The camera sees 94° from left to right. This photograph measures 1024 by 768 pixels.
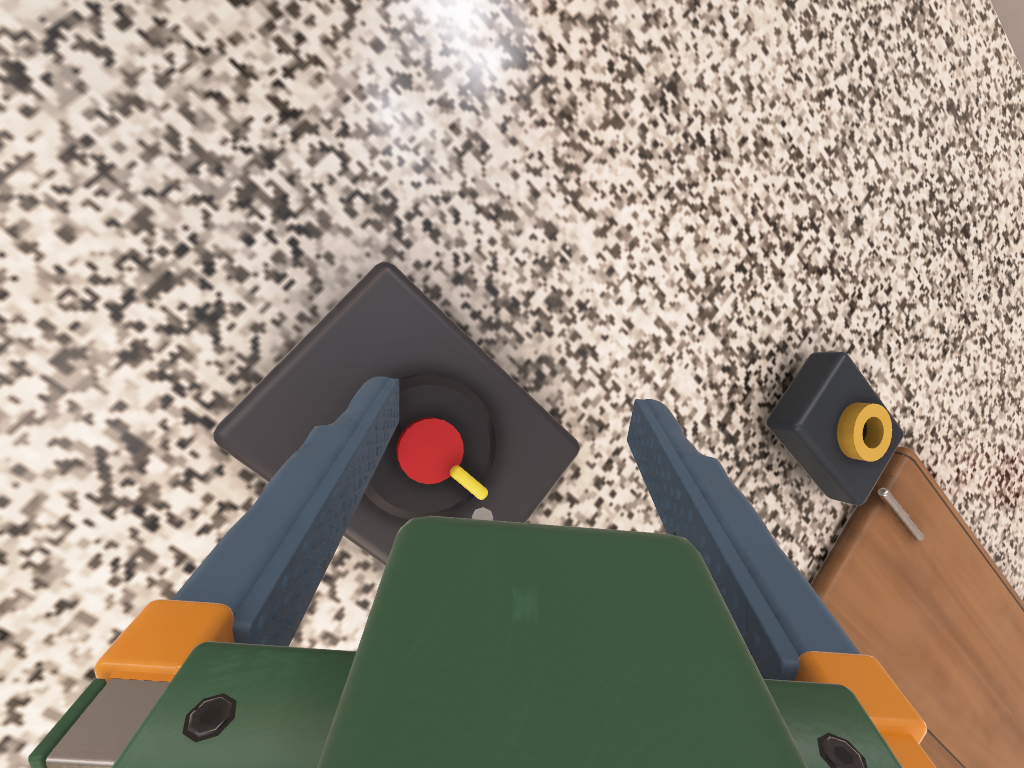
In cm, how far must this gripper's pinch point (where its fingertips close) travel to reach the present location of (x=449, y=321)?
6.3

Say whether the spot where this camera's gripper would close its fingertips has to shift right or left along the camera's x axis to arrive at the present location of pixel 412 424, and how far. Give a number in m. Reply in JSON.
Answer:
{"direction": "left", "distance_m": 0.040}

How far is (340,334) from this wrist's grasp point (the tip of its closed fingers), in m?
0.08

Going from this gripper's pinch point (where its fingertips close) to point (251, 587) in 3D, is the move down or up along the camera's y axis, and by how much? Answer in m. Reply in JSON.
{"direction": "down", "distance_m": 0.024}

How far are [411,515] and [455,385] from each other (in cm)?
5.5

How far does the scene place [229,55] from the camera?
20.7 cm

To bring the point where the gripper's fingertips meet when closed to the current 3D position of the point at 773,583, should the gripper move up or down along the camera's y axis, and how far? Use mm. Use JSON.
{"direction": "down", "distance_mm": 28}

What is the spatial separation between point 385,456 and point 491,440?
44mm

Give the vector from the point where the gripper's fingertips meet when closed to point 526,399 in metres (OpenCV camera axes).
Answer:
(0.005, -0.002, 0.055)

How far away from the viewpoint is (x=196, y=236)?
8.07 inches

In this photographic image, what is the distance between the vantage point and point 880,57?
13.97 inches

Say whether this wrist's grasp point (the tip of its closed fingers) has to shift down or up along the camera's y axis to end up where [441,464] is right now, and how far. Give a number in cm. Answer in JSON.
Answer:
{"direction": "down", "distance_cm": 2.3}

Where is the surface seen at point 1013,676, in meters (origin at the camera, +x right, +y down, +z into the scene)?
(0.435, 0.253, 0.415)

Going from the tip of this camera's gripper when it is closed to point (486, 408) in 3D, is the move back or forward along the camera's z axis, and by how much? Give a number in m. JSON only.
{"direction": "forward", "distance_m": 0.048}

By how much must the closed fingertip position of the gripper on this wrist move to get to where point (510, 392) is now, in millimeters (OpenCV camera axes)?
(-2, -5, 52)

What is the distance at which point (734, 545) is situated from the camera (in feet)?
0.32

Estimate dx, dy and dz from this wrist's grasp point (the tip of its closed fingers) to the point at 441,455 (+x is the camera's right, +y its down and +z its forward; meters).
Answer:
(-0.029, 0.019, 0.022)

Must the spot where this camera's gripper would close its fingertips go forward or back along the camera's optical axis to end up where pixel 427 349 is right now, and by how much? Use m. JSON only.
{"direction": "forward", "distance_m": 0.038}

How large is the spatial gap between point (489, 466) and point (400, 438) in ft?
0.14

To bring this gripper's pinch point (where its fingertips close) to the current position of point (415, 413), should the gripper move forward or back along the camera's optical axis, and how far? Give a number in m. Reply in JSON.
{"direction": "forward", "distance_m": 0.023}
